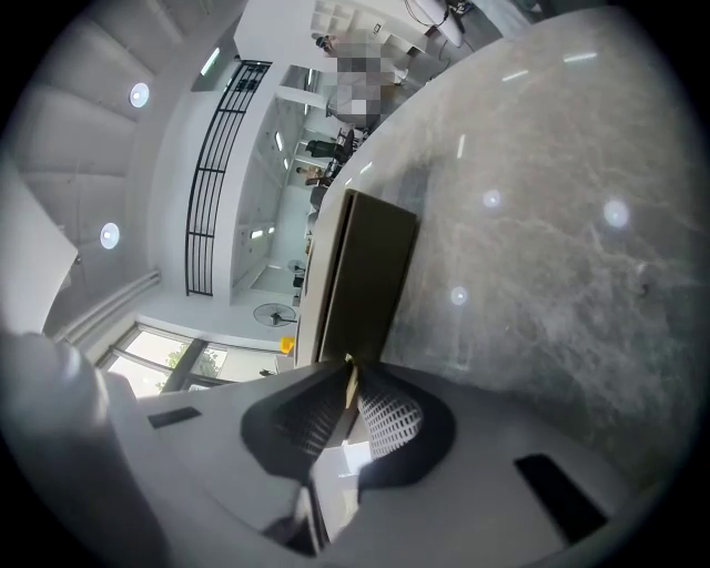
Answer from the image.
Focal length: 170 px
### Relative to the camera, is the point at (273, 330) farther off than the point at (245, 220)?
No

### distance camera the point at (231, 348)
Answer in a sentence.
I'd say 2.75 m.

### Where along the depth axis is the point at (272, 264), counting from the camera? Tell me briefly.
Roughly 6.38 m.

